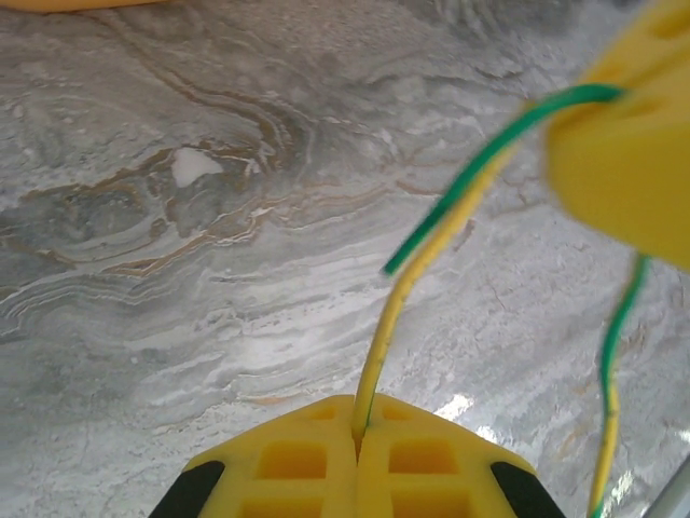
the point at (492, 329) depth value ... 23.5 centimeters
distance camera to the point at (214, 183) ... 19.8 centimeters
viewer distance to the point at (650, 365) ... 27.1 centimeters
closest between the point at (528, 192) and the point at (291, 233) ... the point at (291, 233)
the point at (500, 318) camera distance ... 23.8 centimeters
